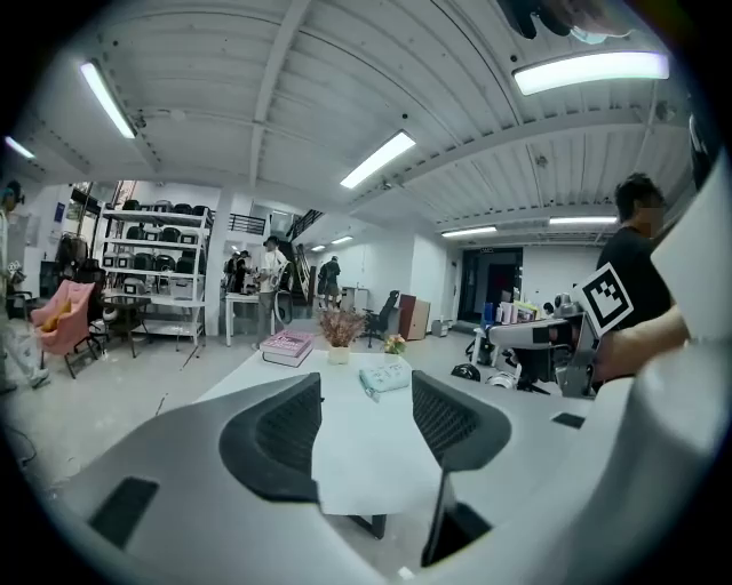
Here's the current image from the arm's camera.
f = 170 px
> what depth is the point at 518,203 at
Depth: 7.4 feet.
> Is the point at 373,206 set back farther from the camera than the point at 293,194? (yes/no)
Yes.
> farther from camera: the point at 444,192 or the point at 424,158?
That's the point at 444,192.
